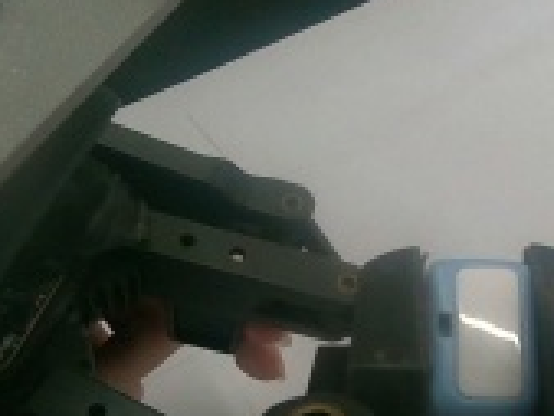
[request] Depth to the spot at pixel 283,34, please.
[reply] 48.7 in
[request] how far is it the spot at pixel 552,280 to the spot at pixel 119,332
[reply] 5.2 in
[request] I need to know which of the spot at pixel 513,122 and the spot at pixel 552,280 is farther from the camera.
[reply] The spot at pixel 513,122
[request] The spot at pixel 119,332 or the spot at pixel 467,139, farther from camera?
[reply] The spot at pixel 467,139
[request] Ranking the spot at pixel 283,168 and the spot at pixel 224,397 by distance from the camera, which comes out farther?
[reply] The spot at pixel 283,168
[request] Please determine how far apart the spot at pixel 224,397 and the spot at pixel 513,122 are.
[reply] 7.8 in
